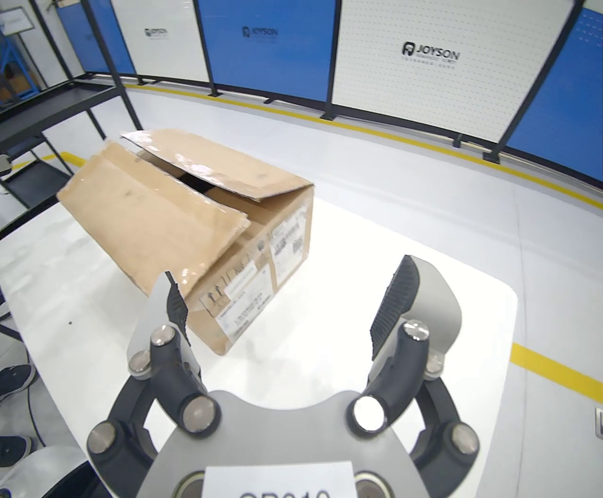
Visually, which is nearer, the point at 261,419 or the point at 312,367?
the point at 261,419

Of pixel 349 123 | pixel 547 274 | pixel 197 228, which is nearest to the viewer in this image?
pixel 197 228

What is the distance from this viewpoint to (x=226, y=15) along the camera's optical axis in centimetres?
209.4

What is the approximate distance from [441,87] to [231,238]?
2305mm

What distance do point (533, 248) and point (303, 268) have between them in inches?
61.14

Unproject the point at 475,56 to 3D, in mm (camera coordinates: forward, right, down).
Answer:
(1481, 1273, -1367)

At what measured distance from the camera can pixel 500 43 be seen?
135.5 centimetres

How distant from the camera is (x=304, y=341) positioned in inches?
13.31

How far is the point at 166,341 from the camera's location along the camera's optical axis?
0.250 feet

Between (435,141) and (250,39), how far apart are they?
2.057 meters

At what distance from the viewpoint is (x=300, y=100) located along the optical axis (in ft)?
7.781

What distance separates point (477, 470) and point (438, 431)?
31.1 cm

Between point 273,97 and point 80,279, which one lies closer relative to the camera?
point 80,279

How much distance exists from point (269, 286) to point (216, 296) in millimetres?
114

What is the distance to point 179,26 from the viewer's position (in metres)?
2.258

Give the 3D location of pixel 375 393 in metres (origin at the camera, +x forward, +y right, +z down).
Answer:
(0.063, 0.021, 0.040)

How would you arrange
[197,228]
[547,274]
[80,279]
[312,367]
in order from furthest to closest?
1. [547,274]
2. [80,279]
3. [312,367]
4. [197,228]

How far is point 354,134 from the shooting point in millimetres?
2033

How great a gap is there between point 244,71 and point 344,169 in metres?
1.834

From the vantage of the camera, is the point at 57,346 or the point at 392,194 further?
the point at 392,194

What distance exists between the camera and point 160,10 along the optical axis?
220.0cm

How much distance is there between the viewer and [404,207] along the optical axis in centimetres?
143.2

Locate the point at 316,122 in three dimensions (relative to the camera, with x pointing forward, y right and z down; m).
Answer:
(2.190, 0.180, -1.215)
